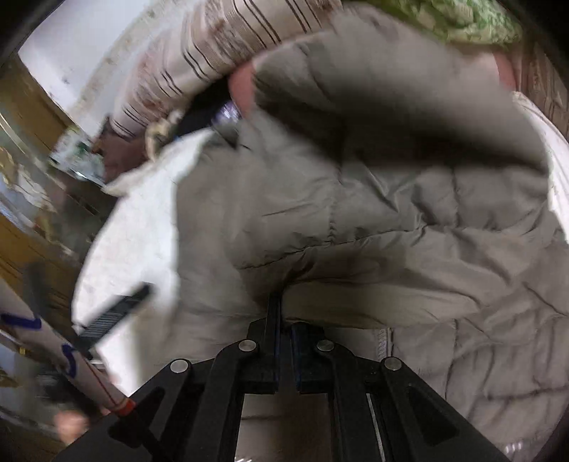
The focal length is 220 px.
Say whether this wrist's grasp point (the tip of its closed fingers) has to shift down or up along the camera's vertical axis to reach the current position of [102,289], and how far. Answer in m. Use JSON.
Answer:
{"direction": "down", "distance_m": 0.081}

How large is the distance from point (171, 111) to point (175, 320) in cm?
59.0

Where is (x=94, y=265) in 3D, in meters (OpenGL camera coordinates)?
(-0.569, -0.062, -0.481)

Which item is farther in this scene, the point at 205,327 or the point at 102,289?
the point at 102,289

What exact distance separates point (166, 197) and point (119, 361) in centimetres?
38.5

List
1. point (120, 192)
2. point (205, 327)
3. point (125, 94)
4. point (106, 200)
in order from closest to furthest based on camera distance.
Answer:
1. point (205, 327)
2. point (125, 94)
3. point (120, 192)
4. point (106, 200)

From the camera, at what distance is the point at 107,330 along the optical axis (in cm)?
13.2

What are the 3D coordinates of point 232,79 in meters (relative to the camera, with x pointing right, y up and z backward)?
(-0.124, 0.418, -0.429)

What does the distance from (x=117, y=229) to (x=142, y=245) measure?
221mm

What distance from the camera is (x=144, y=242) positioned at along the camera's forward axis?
427 millimetres

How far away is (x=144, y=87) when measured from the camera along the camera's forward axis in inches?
15.40

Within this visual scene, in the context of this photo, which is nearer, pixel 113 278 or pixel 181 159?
pixel 113 278

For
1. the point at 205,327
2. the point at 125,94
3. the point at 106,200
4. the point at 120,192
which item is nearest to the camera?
the point at 205,327

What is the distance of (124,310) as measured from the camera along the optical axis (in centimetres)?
15.4

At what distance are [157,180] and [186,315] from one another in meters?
0.468

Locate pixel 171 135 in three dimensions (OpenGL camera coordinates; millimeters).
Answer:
(-337, 335, -550)

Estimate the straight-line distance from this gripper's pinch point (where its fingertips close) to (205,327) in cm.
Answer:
13.1

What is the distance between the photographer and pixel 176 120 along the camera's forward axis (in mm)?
526

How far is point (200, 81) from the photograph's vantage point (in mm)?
406

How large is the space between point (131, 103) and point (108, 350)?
651mm

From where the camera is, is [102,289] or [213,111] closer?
[102,289]

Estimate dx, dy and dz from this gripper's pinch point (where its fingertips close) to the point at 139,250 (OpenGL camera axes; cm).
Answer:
(-32.3, 2.4, -29.1)

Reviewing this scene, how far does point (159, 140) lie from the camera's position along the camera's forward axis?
522 mm

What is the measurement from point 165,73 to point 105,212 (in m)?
0.820

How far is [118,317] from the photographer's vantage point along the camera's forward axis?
0.481 ft

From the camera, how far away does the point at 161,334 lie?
0.906 ft
